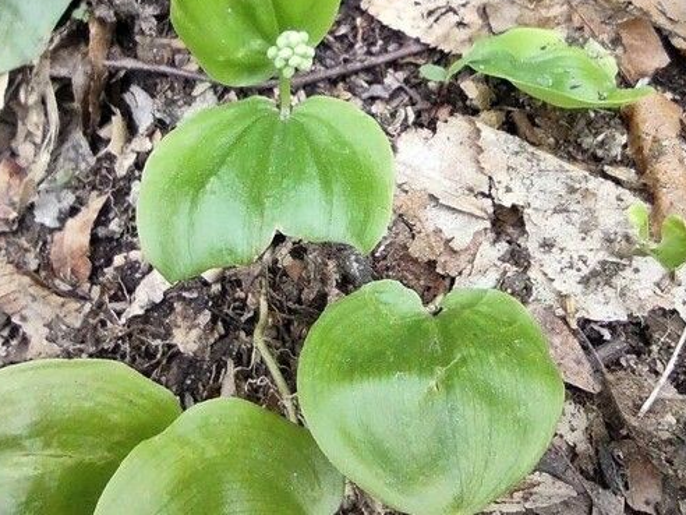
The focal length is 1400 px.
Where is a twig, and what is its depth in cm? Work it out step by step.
Pixel: (272, 84)
Opposite edges: (108, 67), (425, 48)
Size in the image = sqrt((425 - 108)^2 + (67 - 48)^2) = 318 px
True size: about 6.9 cm
Depth = focal length * true size / size in the image = 1400 * 6.9 / 318 = 30.4 cm
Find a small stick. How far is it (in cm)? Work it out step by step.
Pixel: (272, 360)
Opposite edges: (260, 295), (294, 423)
Size in the image = sqrt((294 - 260)^2 + (423 - 295)^2) = 132 px
True size: about 2.6 cm
Depth = focal length * true size / size in the image = 1400 * 2.6 / 132 = 27.6 cm
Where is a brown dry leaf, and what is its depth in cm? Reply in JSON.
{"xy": [664, 161], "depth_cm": 28.9}
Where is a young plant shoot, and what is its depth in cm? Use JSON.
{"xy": [250, 39], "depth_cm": 26.8}
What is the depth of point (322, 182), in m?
0.256
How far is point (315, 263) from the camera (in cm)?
28.6
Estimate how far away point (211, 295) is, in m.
0.289
